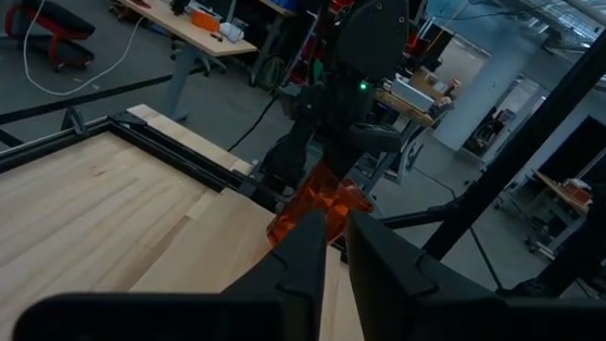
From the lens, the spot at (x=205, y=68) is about four hundred twenty-one centimetres away.
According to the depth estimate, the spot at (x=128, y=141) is seventy-five centimetres from the camera.
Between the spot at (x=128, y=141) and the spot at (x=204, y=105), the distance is two hundred seventy-seven centimetres.
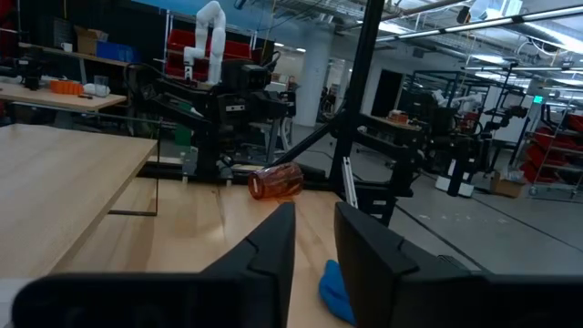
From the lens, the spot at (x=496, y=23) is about three hundred seventy-three centimetres away.
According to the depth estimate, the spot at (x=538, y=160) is four hundred twenty-one centimetres from the camera.
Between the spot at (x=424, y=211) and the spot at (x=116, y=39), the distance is four hundred twenty-one centimetres.
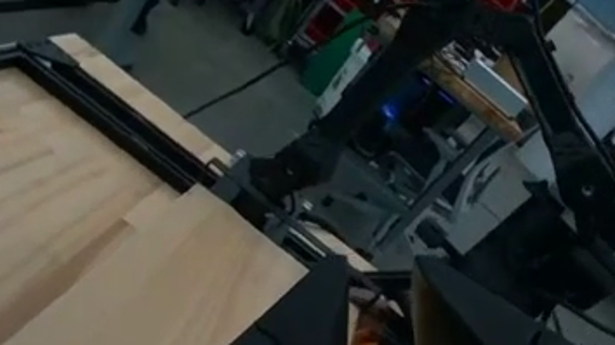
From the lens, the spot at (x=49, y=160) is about sixty-six centimetres away.
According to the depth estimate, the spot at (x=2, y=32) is two hundred sixty-two centimetres from the camera.
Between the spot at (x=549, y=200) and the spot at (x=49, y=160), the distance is fifty-eight centimetres.
